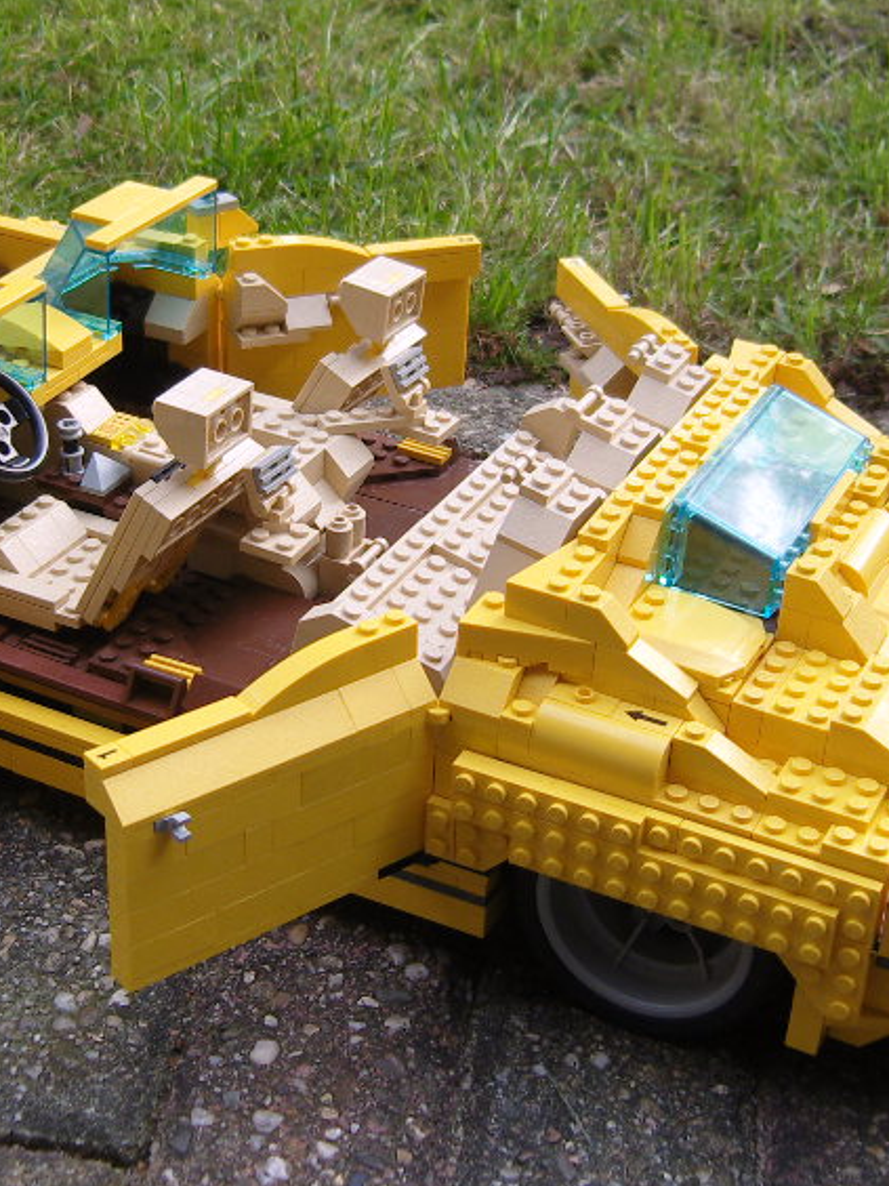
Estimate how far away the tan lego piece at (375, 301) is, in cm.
66.2
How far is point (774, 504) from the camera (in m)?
0.547
